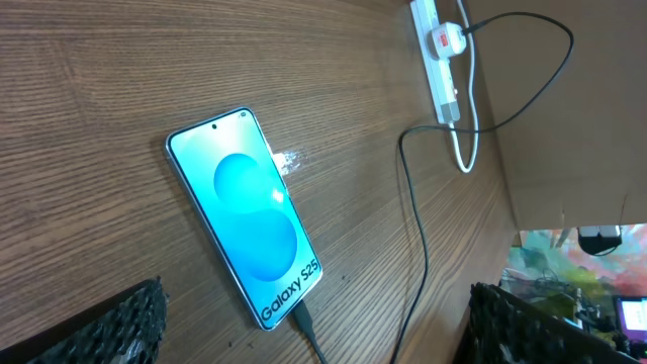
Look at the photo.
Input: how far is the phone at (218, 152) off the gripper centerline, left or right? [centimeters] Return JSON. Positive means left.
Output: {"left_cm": 6.8}
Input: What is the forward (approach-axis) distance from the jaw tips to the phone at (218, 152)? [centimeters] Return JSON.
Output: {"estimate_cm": 12.8}
